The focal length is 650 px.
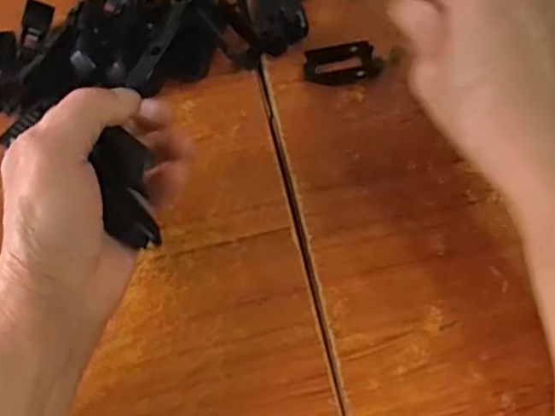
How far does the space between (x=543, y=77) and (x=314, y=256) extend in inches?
5.95

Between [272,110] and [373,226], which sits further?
[272,110]

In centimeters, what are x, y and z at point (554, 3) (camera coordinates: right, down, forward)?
(12.6, -9.3, 29.4)

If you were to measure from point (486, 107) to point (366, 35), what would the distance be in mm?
171

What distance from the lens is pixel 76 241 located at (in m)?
0.30

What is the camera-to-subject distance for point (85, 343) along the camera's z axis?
0.31m

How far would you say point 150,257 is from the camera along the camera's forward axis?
0.37 metres

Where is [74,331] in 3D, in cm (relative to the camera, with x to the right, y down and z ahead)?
(-9.4, 5.7, 30.3)

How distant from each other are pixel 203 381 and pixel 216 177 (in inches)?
4.79

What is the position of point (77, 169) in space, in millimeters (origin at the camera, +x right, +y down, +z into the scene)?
(-92, -18, 303)

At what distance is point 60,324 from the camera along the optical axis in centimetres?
29.8

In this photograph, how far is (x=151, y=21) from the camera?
1.409ft

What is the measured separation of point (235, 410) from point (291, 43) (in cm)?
23.7

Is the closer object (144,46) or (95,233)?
(95,233)

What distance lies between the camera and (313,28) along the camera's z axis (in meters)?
0.45

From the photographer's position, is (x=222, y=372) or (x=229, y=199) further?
(x=229, y=199)

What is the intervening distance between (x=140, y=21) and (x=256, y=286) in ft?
0.64

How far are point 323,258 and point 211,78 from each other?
0.15 m

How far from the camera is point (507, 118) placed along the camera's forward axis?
281 mm

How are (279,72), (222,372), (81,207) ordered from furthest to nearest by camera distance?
1. (279,72)
2. (222,372)
3. (81,207)

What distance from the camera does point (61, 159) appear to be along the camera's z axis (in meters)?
0.30

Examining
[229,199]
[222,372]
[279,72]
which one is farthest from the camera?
[279,72]

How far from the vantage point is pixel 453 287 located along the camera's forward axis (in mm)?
350
